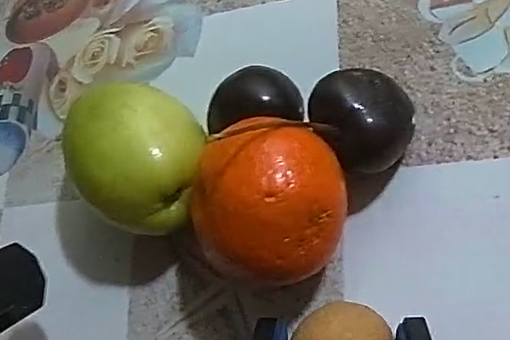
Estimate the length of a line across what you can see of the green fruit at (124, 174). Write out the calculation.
Actual size ≈ 3.7 cm
Endpoints: (113, 224), (145, 85)
Size in the image = √((145 − 113)² + (224 − 85)²) = 143 px
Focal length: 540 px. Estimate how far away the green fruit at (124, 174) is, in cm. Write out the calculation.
Depth = focal length × actual size ÷ size in the image = 540 × 3.7 ÷ 143 = 14.0 cm
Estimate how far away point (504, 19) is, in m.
0.146
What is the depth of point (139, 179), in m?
0.127
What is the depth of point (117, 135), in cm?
12.8
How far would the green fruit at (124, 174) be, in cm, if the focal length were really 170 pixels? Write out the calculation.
Depth = focal length × actual size ÷ size in the image = 170 × 3.7 ÷ 143 = 4.4 cm
